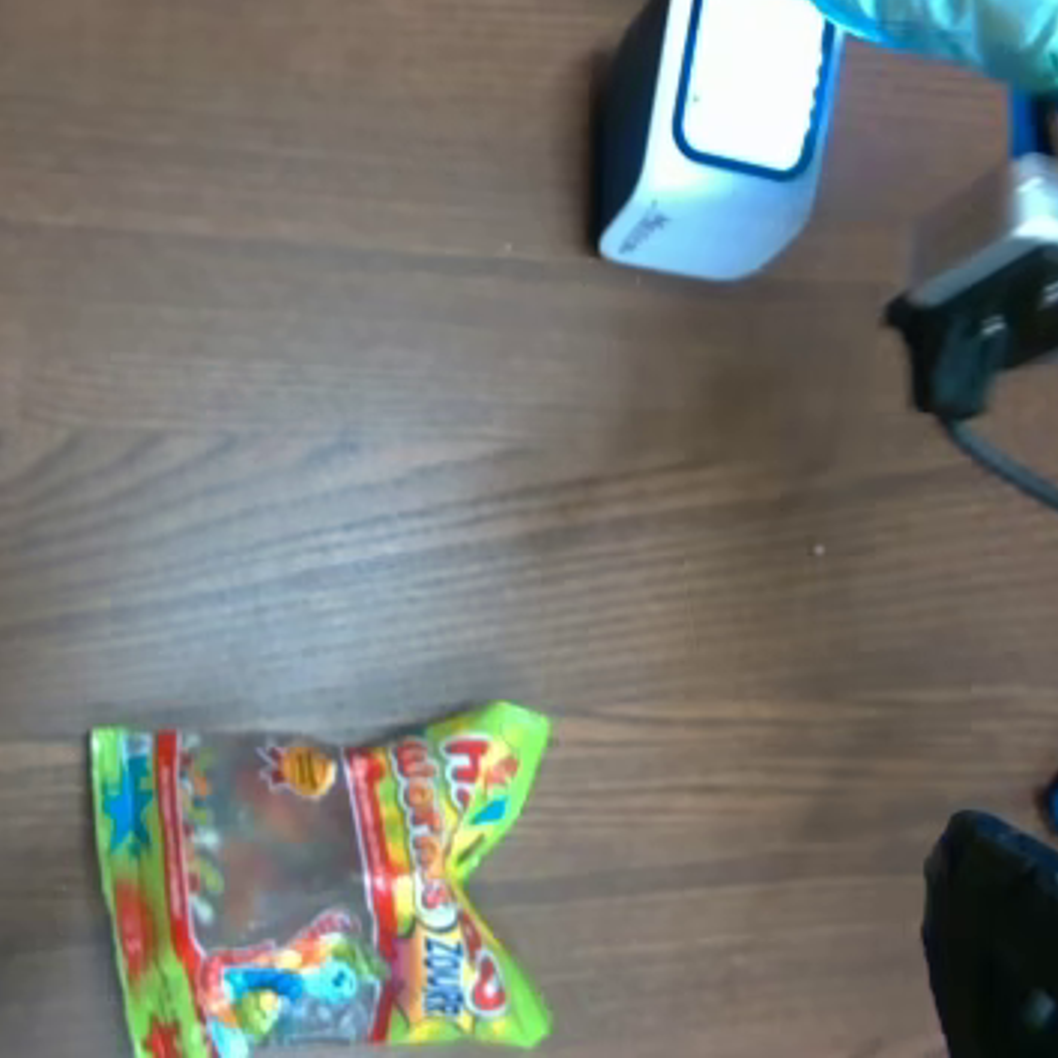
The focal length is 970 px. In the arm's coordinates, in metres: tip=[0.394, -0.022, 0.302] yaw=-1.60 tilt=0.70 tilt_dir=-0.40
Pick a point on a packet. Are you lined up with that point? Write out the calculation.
Packet: at (294, 847)
Where the gripper would land if lowered straight down: (174, 745)
Error right in the image ≈ 0.043 m
Error up in the image ≈ -0.036 m
Image right, in the arm's axes = (cos(yaw), sin(yaw)) = (cos(-1.60), sin(-1.60)) = (-0.029, -1.000)
Image up, in the arm's axes = (-sin(yaw), cos(yaw)) = (1.000, -0.029)
Move = error right * image right + error up * image up = 0.043 * (-0.029, -1.000) + (-0.036) * (1.000, -0.029) = (-0.037, -0.042) m
New position = tip + move = (0.394, -0.022) + (-0.037, -0.042) = (0.357, -0.064) m
Distance to move = sqrt((-0.037)^2 + (-0.042)^2) = 0.056 m
Lined up (within 0.02 m)? 0.056 >= 0.02, so no
